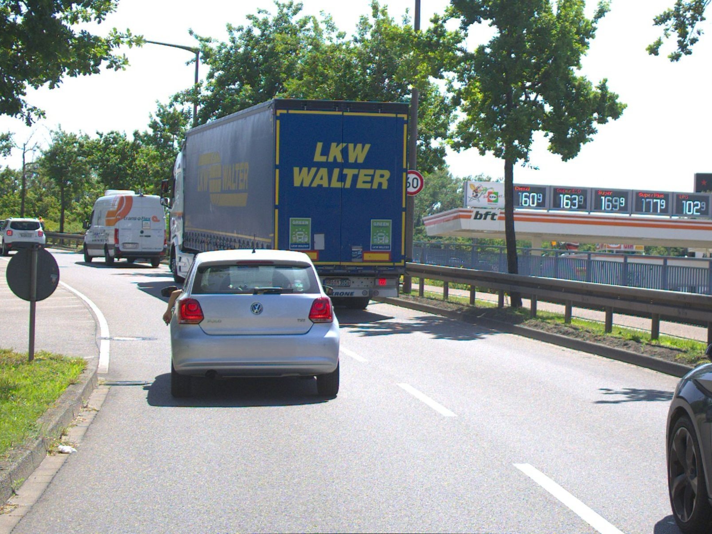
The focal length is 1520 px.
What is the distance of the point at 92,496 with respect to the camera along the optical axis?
911 cm

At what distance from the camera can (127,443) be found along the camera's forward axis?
11621mm

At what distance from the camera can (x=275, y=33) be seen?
52252 mm

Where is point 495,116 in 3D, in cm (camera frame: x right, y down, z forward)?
(263, -283, 2881)

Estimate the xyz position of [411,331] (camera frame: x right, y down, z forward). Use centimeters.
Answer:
(91, 105, 2506)

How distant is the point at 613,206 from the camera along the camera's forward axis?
61.2 meters

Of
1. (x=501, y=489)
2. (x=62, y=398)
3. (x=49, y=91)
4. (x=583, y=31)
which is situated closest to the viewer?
(x=501, y=489)

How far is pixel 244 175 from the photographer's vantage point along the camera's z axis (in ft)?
109

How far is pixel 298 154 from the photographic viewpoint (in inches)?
1098

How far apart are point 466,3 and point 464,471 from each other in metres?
18.4

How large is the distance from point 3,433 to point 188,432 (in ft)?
6.53

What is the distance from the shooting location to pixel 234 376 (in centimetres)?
1425

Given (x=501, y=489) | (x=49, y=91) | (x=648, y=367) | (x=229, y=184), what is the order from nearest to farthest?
(x=501, y=489), (x=49, y=91), (x=648, y=367), (x=229, y=184)

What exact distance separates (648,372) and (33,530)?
1116cm

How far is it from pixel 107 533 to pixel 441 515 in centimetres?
190

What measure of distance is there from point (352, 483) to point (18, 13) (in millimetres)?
9514

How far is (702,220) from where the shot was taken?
61.0 m

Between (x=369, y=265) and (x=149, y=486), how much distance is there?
1890cm

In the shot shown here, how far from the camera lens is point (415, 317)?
28.7 metres

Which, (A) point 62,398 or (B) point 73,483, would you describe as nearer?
(B) point 73,483

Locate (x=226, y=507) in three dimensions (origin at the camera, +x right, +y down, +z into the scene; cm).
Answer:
(-74, 137, 877)

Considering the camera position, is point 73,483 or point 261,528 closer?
point 261,528

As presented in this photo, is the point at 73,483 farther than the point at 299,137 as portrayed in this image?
No
